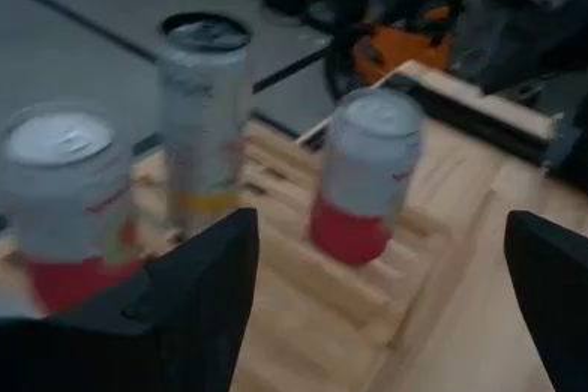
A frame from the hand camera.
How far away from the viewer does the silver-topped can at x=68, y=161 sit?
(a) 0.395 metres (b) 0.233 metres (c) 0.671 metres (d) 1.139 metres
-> (b)
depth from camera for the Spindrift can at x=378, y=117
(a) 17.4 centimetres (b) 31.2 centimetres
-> (b)
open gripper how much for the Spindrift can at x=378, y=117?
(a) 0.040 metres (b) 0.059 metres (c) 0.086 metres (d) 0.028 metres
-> (b)
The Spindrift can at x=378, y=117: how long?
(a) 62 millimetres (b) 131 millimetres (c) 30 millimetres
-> (b)
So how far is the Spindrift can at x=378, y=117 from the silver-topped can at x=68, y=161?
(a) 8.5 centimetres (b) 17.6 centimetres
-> (b)
